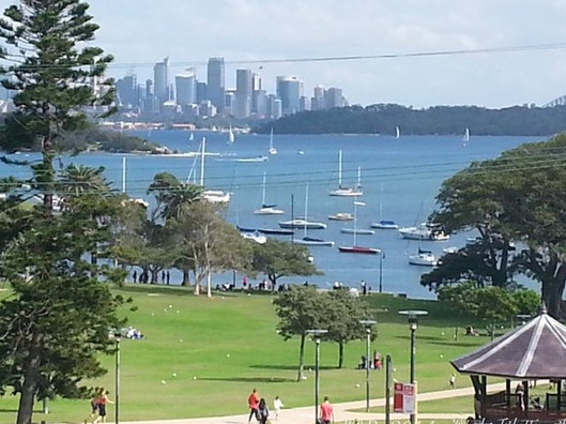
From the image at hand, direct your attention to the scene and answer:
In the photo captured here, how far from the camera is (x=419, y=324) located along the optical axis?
65.6 metres

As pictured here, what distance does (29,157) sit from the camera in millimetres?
43276

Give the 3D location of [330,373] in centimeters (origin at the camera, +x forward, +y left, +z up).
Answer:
(4938, -172, -587)

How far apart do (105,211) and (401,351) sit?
2630 cm

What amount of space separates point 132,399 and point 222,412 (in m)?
3.99

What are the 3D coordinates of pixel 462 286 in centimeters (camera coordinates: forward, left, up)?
(6416, -851, -352)

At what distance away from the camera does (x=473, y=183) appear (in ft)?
240

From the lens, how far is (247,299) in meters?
74.2

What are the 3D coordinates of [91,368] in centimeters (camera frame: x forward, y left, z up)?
(3154, 445, -365)

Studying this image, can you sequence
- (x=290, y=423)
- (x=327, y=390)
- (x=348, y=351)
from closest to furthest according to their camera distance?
(x=290, y=423), (x=327, y=390), (x=348, y=351)

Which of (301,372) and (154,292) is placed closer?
(301,372)

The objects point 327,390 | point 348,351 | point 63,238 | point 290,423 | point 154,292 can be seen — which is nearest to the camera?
point 63,238

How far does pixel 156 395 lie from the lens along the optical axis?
4296cm

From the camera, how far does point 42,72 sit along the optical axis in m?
32.1

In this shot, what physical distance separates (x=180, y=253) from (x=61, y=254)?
4796 cm

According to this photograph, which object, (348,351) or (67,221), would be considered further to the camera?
(348,351)

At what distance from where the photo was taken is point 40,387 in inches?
1262

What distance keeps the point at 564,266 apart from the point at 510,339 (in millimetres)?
36794

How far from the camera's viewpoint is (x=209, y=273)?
76021 mm

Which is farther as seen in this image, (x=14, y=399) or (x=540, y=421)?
(x=14, y=399)

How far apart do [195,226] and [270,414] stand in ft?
136

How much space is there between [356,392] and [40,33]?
17.2 m

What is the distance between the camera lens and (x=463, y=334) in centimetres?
6264
